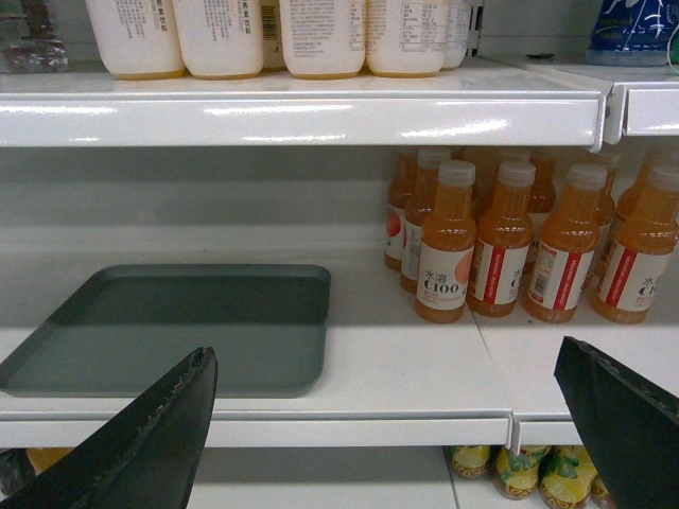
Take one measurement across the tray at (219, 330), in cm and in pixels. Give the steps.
True size ≈ 34.8 cm
Endpoints: (35, 330), (325, 330)
Size in pixels = 325 - 35 = 290 px
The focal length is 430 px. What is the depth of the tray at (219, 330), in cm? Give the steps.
Depth = focal length × true size / size in pixels = 430 × 34.8 / 290 = 51.6 cm
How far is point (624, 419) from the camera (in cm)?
8.0
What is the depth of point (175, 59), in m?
0.336
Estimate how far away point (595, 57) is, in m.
0.433
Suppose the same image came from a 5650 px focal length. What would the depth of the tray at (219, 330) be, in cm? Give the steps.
Depth = focal length × true size / size in pixels = 5650 × 34.8 / 290 = 678.0 cm
